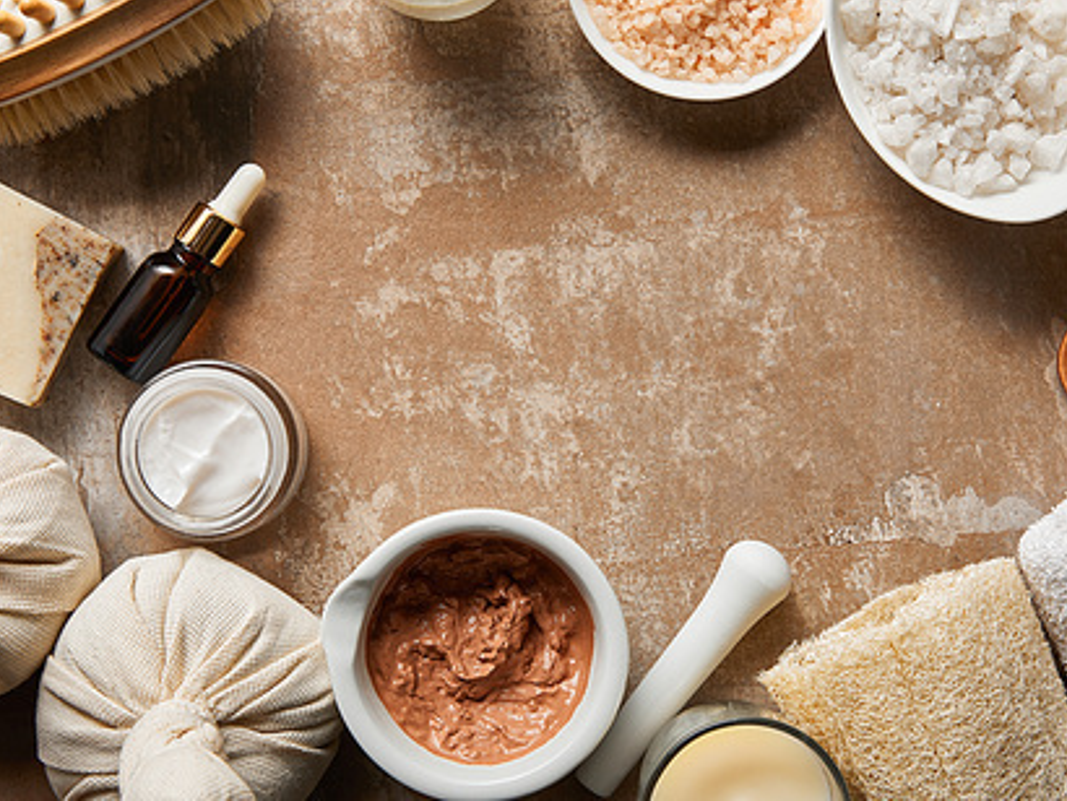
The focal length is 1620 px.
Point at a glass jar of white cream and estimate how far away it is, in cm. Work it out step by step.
Position in the image: (212, 451)
Endpoints: (121, 451), (308, 448)
Size in pixels = sqrt((308 - 121)**2 + (451 - 448)**2) = 187 px
Physical size ~ 6.6 cm
Distance = focal length * physical size / size in pixels = 1620 * 6.6 / 187 = 57.2 cm
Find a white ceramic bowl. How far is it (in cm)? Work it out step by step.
Position in the image: (412, 752)
Endpoints: (324, 648), (625, 680)
Size in pixels = sqrt((625 - 324)**2 + (680 - 648)**2) = 303 px
Physical size ~ 9.9 cm
Distance = focal length * physical size / size in pixels = 1620 * 9.9 / 303 = 52.9 cm
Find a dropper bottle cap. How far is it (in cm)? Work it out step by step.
Position in the image: (222, 217)
Endpoints: (196, 253), (258, 167)
Size in pixels = sqrt((258 - 196)**2 + (253 - 167)**2) = 106 px
Physical size ~ 3.8 cm
Distance = focal length * physical size / size in pixels = 1620 * 3.8 / 106 = 58.1 cm
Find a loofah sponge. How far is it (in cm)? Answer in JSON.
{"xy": [940, 695], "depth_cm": 54.8}
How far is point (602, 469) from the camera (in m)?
0.600
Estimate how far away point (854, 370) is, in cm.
60.4
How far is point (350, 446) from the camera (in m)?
0.599
